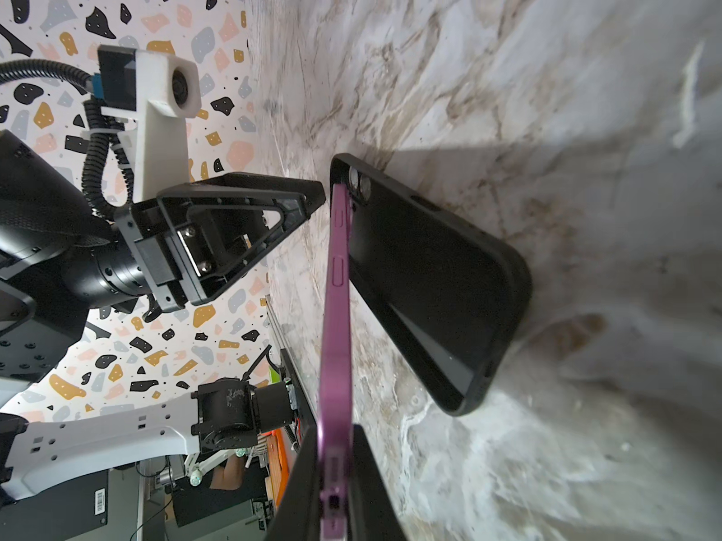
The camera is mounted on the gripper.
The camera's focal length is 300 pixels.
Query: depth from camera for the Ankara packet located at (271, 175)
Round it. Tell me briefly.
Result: I don't see any Ankara packet in this image.
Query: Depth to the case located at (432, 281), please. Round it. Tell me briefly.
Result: In camera coordinates, the case located at (432, 281) has a depth of 5 inches.
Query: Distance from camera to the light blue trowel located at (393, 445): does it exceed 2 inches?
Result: This photo doesn't show any light blue trowel.
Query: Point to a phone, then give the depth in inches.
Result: (336, 300), 4 inches
